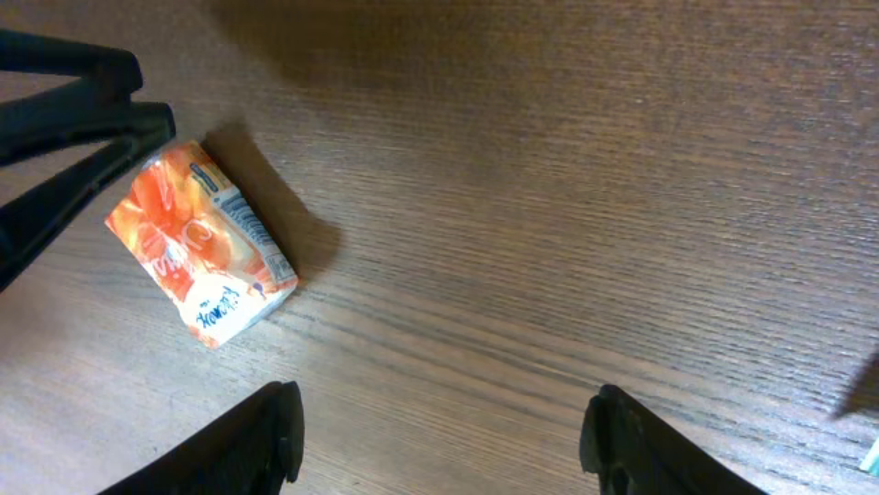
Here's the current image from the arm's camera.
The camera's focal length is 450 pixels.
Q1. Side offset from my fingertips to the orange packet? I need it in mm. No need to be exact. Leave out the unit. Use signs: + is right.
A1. -100

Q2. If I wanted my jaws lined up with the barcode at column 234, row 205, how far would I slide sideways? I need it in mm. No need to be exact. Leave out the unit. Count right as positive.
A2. -83

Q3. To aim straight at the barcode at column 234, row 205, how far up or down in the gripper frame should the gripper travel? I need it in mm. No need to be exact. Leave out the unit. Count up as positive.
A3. 11

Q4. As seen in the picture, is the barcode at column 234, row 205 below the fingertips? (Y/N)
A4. N.

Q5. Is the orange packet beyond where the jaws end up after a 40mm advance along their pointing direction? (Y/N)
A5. Y.

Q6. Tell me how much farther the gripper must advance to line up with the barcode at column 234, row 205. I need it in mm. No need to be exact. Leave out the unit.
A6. 99

